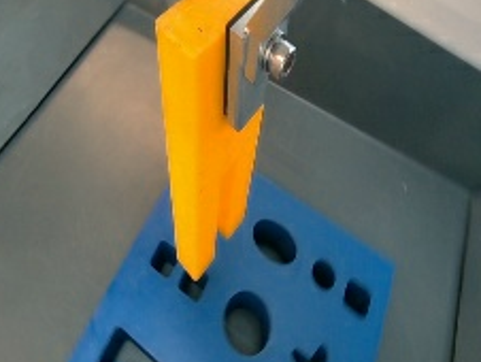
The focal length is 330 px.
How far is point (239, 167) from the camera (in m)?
0.191
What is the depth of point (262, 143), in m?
0.439
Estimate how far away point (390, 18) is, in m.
0.367
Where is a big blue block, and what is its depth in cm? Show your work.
Position in the image: (318, 297)
Opposite edges: (103, 301), (388, 301)
Size in the image = 388 − 103 = 285 px
True size ≈ 26.5 cm
Depth = focal length × true size / size in the image = 330 × 26.5 / 285 = 30.7 cm
